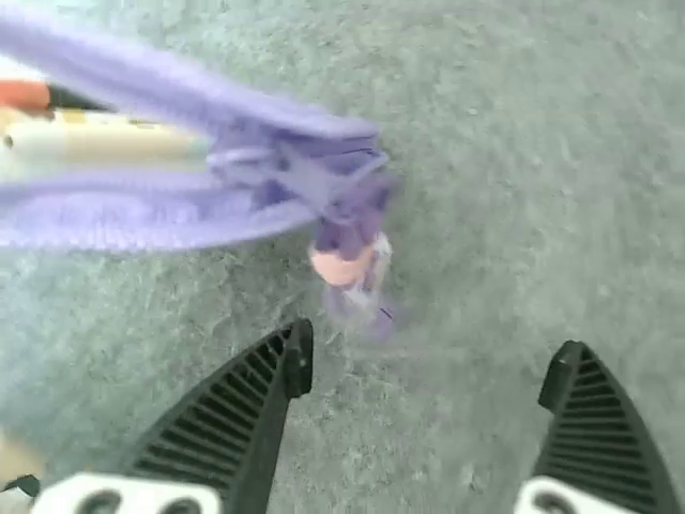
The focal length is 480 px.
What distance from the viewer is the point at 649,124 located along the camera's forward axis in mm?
270

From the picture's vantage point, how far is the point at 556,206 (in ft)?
0.863

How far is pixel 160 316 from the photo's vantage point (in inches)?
10.31

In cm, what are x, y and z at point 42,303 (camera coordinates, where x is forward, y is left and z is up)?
(26.8, 16.2, -2.8)

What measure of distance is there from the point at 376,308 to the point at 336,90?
0.131m

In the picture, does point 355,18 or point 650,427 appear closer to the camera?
point 650,427

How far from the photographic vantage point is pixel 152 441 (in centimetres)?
8.8

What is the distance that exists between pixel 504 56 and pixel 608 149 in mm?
79

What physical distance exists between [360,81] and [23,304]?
8.97 inches

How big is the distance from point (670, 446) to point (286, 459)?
0.609ft

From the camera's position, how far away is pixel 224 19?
30.2 centimetres

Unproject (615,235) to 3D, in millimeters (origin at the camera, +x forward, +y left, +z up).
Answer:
(258, -147, 9)

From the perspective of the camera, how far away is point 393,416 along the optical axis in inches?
9.55

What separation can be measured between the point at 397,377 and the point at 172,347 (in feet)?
0.390

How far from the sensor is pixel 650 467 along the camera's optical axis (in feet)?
0.267

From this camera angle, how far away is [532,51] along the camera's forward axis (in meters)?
0.285

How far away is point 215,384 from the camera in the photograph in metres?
0.105

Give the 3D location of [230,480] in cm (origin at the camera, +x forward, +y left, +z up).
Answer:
(8.2, 1.8, -3.8)

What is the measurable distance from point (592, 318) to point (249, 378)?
0.204 metres
